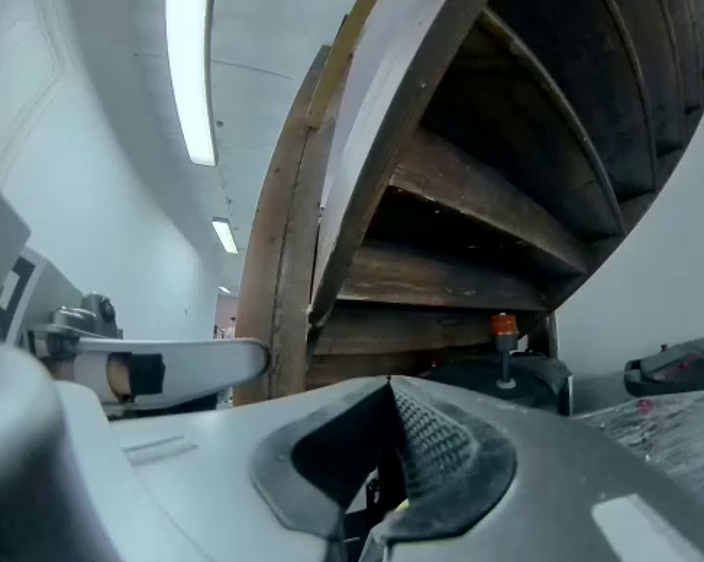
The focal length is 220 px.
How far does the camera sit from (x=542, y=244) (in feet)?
1.514

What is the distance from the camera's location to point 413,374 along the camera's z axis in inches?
35.61

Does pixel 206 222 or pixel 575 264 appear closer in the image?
pixel 575 264

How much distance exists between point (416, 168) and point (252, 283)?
377 millimetres

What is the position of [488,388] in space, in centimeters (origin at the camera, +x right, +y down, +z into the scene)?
(40.0, 33.4, 54.2)

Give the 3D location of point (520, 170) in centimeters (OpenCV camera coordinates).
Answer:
(38.3, -26.1, 38.0)

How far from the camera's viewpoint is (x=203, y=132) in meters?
1.026

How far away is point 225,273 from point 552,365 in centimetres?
456.5

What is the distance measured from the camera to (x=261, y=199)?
0.473 meters

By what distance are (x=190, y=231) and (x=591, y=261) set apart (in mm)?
3621

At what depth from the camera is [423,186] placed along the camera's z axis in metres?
0.325

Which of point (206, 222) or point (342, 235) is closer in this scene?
point (342, 235)

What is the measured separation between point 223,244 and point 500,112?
3.201 meters

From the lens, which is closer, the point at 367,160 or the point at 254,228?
the point at 367,160

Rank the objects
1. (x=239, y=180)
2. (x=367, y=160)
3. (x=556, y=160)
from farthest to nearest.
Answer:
1. (x=239, y=180)
2. (x=556, y=160)
3. (x=367, y=160)

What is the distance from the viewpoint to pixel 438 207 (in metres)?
0.352

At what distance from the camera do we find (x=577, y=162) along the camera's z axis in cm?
29.9

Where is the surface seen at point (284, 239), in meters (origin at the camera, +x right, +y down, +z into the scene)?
(-0.148, -0.089, 0.474)

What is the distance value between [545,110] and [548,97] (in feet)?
0.094

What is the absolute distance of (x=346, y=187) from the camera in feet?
1.077

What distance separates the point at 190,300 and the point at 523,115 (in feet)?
11.840

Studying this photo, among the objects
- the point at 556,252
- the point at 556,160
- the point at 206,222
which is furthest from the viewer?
the point at 206,222

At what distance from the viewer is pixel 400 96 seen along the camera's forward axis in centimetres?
20.7
